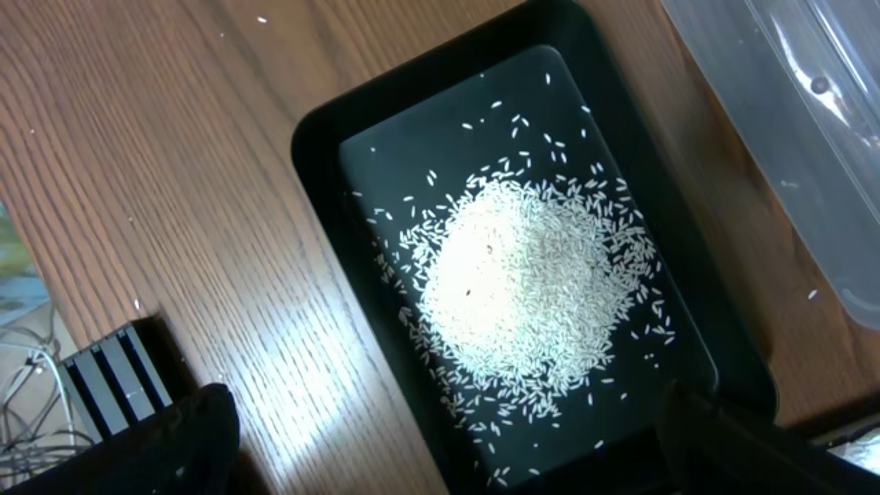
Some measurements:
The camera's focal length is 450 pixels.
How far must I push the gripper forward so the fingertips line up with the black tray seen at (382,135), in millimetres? roughly 220 mm
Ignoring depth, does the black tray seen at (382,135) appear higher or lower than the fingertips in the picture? higher
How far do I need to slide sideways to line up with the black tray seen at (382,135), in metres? 0.039 m to the left
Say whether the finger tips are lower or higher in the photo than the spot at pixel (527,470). higher
